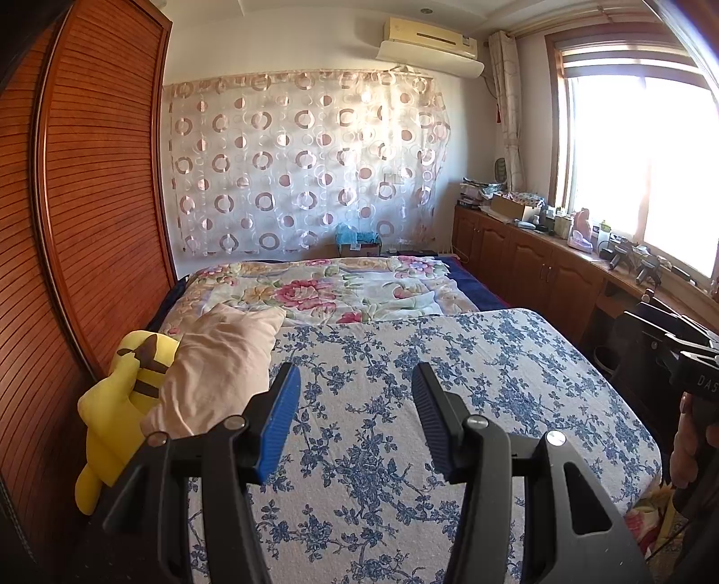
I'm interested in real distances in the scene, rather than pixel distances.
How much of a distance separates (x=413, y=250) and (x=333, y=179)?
2.954 feet

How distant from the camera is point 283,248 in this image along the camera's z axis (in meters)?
2.115

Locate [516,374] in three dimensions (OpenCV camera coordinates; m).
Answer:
(0.251, 0.119, 0.373)

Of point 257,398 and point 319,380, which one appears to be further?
point 319,380

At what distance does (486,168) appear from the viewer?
2131 mm

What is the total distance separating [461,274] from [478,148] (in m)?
1.441

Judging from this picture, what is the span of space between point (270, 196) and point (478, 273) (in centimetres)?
172.3

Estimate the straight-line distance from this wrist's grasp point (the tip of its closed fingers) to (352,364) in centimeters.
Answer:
28.0

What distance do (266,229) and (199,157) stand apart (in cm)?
81.8

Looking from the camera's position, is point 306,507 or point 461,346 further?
point 461,346

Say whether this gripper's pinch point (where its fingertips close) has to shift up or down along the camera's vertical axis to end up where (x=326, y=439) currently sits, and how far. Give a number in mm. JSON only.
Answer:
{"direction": "down", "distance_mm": 126}

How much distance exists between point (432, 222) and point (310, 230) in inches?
40.42

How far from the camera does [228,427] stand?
70mm

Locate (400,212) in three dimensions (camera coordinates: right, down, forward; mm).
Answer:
(349, -705, 2155)

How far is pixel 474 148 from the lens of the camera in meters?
2.032

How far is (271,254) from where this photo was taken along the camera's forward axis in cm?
211.1

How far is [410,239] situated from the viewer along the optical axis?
7.467ft

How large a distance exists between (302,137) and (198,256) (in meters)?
1.242

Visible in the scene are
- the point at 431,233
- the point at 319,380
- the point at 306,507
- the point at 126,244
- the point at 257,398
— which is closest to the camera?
the point at 257,398

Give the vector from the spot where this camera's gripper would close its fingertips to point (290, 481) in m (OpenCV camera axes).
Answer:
(-0.068, 0.154, 0.104)

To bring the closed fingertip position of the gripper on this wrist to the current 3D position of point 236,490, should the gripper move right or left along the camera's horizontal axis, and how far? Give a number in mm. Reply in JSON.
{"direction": "left", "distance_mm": 28}

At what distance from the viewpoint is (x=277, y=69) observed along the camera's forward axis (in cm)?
145.9

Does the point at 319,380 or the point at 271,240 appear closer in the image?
the point at 319,380

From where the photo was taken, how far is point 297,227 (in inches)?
81.50

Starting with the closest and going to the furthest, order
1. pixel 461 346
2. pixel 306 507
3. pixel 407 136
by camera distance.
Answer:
1. pixel 306 507
2. pixel 461 346
3. pixel 407 136

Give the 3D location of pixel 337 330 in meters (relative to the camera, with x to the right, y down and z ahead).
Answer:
(-0.035, 0.055, 0.479)

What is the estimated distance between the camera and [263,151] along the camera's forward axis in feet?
5.713
